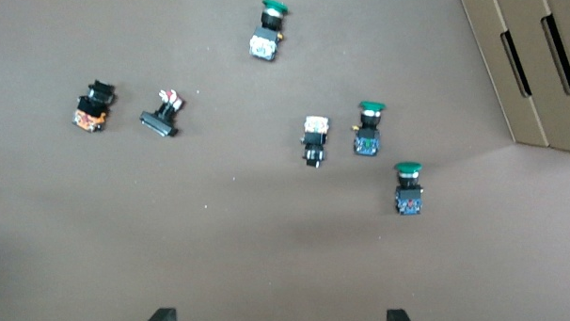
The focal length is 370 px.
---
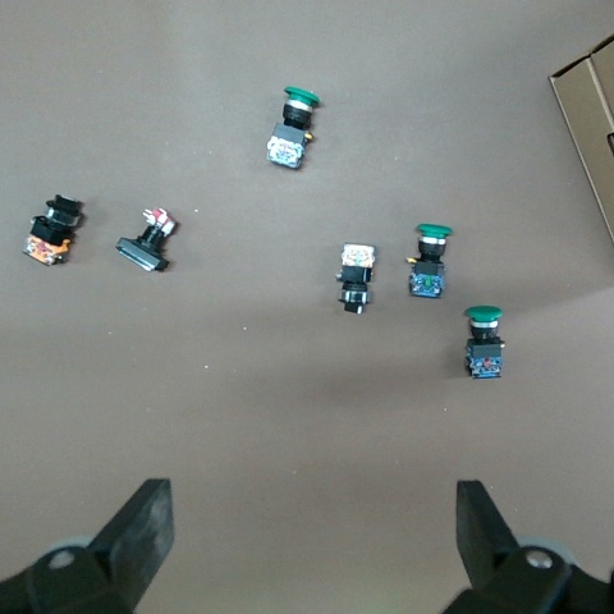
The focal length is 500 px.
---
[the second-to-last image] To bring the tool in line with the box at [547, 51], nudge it right.
